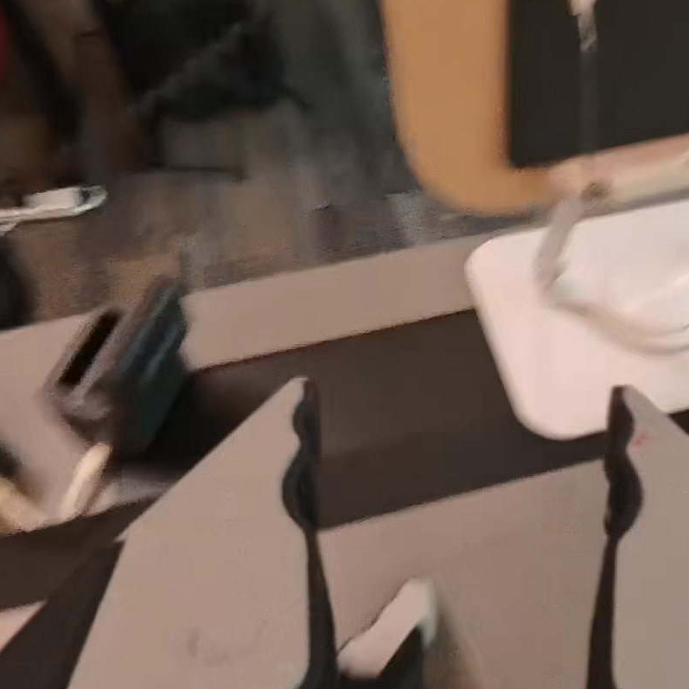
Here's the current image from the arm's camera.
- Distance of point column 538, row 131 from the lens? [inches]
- I'd say 11.7 inches.
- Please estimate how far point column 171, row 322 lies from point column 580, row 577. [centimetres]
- I'd say 26.3 centimetres.
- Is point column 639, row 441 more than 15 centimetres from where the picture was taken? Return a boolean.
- false
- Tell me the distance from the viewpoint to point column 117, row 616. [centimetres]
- About 8.2 centimetres.
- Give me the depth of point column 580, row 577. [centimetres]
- Around 35.3 centimetres.
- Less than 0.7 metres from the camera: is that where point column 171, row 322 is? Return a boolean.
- true
